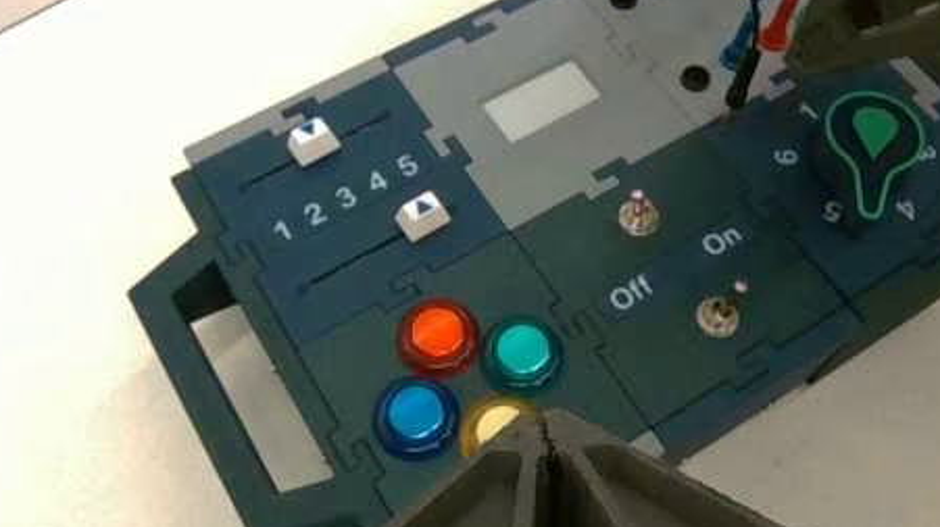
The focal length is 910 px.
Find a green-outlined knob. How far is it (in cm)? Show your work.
Position in the image: (874, 134)
Endpoints: (823, 121), (903, 174)
Size in pixels = sqrt((903 - 823)^2 + (174 - 121)^2) = 96 px
Actual size ≈ 3.8 cm
Distance = focal length * actual size / size in pixels = 910 * 3.8 / 96 = 36.0 cm
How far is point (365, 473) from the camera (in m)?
0.330
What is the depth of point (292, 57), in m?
0.513
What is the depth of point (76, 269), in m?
0.452
